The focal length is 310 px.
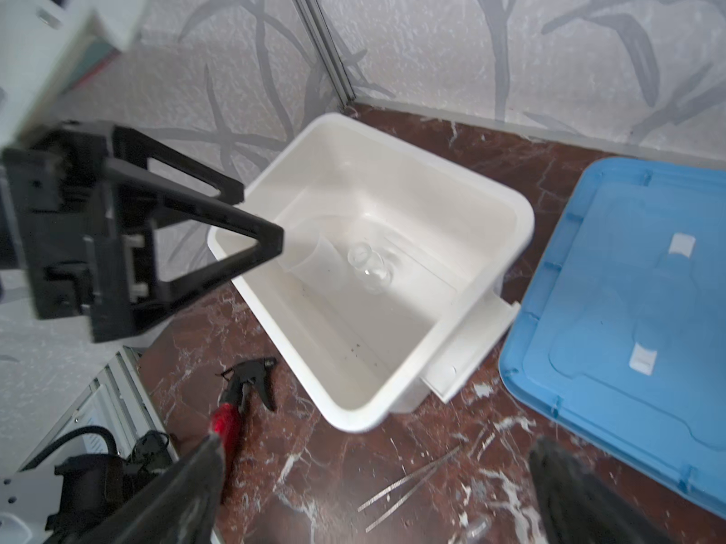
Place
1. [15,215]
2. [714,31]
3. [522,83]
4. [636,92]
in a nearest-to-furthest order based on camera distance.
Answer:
[15,215], [714,31], [636,92], [522,83]

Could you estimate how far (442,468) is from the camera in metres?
0.34

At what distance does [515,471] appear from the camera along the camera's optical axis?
12.39 inches

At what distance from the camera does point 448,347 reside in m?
0.23

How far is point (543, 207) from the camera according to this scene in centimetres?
43.1

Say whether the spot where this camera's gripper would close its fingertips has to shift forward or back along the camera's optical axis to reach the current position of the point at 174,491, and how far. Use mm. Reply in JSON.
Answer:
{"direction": "back", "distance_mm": 21}

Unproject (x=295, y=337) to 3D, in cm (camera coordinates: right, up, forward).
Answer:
(-6.6, -6.0, 30.2)

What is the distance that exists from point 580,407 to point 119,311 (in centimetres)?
39.2

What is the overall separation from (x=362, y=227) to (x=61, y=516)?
48.6 centimetres

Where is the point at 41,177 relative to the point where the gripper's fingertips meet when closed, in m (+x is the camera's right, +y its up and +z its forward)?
(-0.118, 0.083, 0.021)

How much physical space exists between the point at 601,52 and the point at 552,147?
117 millimetres

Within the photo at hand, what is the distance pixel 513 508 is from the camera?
302 mm

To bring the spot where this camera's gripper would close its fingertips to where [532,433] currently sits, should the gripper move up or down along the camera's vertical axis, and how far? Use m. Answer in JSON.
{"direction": "down", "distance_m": 0.111}

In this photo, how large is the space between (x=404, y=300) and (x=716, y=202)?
38.6 centimetres

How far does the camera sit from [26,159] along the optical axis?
112mm

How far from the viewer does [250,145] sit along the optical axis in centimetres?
67.1

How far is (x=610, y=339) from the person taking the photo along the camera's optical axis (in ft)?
1.07

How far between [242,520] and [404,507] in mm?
218

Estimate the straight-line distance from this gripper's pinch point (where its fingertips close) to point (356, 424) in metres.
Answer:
0.14

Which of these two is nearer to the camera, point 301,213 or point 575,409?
point 575,409

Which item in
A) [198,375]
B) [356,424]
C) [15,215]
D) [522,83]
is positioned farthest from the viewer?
[198,375]

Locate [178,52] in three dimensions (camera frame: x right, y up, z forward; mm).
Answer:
(-308, 344, 527)

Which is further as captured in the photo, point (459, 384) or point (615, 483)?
point (615, 483)

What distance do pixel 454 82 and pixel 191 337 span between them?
660 millimetres

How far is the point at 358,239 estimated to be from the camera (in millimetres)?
533

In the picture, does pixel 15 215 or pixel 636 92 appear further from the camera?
pixel 636 92

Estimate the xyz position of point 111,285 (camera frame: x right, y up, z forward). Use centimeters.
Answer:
(-9.7, -0.5, 12.2)
